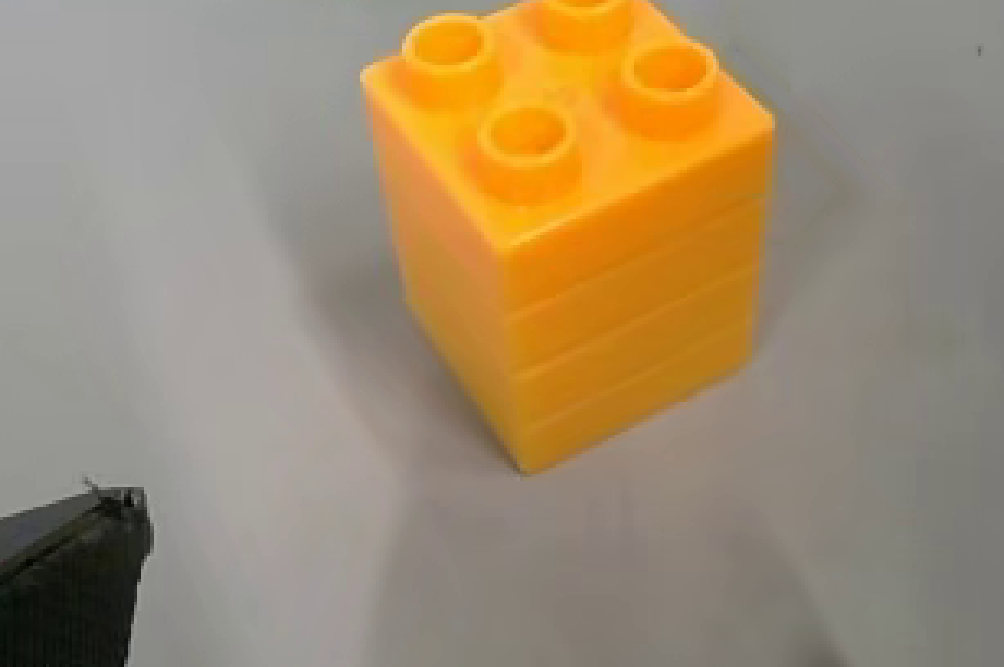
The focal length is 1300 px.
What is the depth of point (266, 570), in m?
0.147
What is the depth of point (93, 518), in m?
0.092
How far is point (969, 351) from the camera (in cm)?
15.6
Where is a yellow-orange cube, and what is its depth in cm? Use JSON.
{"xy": [567, 152], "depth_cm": 12.5}
